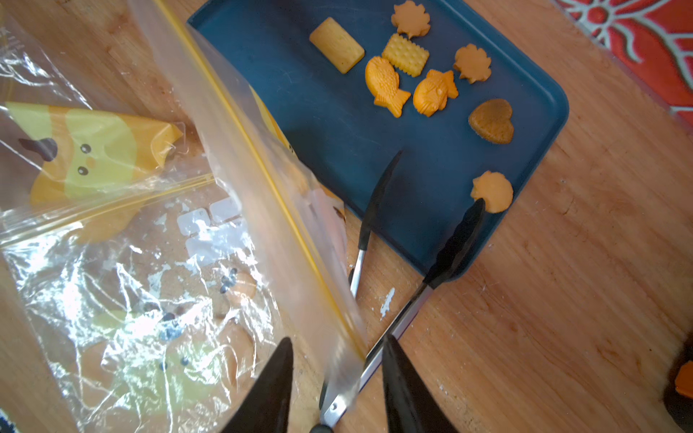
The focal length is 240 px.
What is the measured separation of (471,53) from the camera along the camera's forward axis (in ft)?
0.91

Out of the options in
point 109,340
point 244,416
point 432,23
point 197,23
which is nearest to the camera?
point 244,416

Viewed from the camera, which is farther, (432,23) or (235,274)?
(432,23)

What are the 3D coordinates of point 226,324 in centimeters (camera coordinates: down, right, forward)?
(10.0, -10.6, 22.8)

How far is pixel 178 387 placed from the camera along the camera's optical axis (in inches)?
8.54

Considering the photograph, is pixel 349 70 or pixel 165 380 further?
pixel 349 70

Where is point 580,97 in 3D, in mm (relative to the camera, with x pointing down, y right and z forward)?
(-134, 305, 305)

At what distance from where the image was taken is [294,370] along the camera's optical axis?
0.749ft

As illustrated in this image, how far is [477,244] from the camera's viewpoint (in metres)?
0.26

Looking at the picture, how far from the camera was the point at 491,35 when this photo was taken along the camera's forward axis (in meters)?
0.29

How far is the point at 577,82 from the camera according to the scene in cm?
30.8

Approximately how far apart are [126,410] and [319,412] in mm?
168

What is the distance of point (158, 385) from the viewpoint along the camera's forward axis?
216 mm

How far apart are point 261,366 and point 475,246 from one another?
0.24 m

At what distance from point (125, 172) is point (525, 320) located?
16.46 inches

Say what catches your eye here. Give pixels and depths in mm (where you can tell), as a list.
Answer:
- clear resealable bag (262, 157)
- dark blue tray (337, 123): 265 mm

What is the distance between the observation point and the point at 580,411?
0.25 meters

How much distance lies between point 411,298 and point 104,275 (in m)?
0.29
